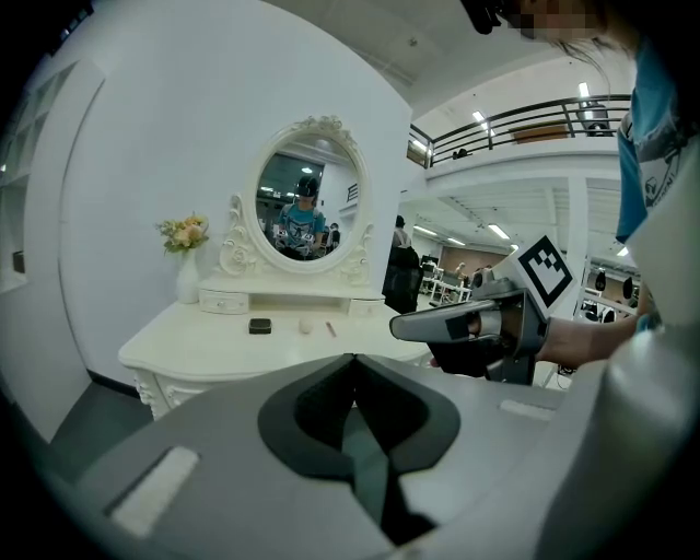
Operator: Which one is closer to the lens, pixel (293,252) or the compact at (259,325), in this image?
Robot: the compact at (259,325)
Operator: If you measured straight from pixel (487,303) to the compact at (259,325) with a ruler, what would you get?
Robot: 20.4 in
Operator: Camera distance of pixel (409,322)?
Robot: 5.5 in
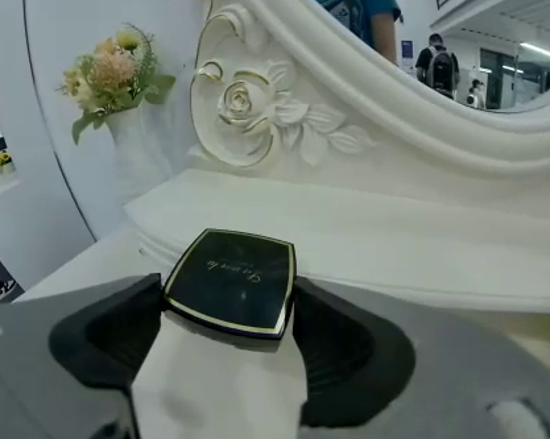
Operator: Which one is closer to the lens, the flat black compact at (231,276) or pixel (372,191), in this image?
Robot: the flat black compact at (231,276)
Operator: If you measured straight from the flat black compact at (231,276) to pixel (219,24) with a ruler, what would you get?
Robot: 9.3 in
Operator: Camera distance of pixel (219,24)?
Robot: 5.6 in
